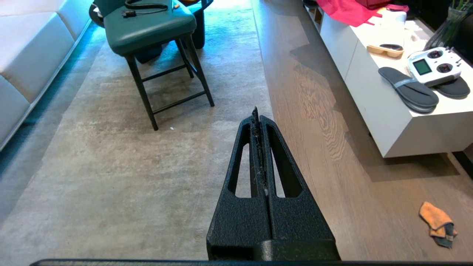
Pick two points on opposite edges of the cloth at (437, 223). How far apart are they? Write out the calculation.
Actual size ≈ 10.0 cm
Edge pixels: (429, 231), (448, 215)
Size in pixels = √((448 − 429)² + (231 − 215)²) = 25 px
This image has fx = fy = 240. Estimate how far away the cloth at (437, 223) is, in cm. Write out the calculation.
Depth = focal length × actual size / size in pixels = 240 × 10.0 / 25 = 96.0 cm
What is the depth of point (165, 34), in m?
1.10
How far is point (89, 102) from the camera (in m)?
1.72
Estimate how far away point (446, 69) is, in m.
0.95
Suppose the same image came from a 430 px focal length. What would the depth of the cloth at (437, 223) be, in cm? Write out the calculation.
Depth = focal length × actual size / size in pixels = 430 × 10.0 / 25 = 172.0 cm
